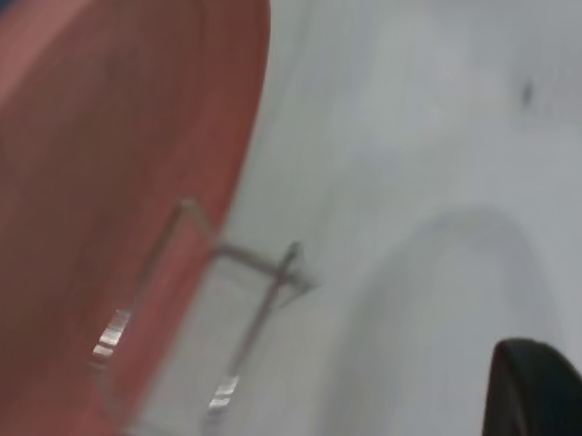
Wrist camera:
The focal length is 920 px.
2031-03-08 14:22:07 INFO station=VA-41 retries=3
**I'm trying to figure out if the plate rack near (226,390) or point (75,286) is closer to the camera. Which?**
Point (75,286)

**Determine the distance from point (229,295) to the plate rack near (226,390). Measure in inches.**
~1.5 inches

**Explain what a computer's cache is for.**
A cache keeps recently or often used data close at hand so that it can be fetched faster.

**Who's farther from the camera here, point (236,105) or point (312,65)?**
Point (312,65)

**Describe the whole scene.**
A large red object with a smooth, rounded edge fills the left side of this blurry photo, next to a bent metal wire frame. The background is pale and mostly plain, with a soft grey shadow and a small dark mark. A black gripper finger shows at the lower right.

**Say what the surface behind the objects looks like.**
It is a pale, whitish-grey surface that looks mostly plain.

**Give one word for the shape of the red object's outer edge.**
Curved

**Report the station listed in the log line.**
The station is VA-41.

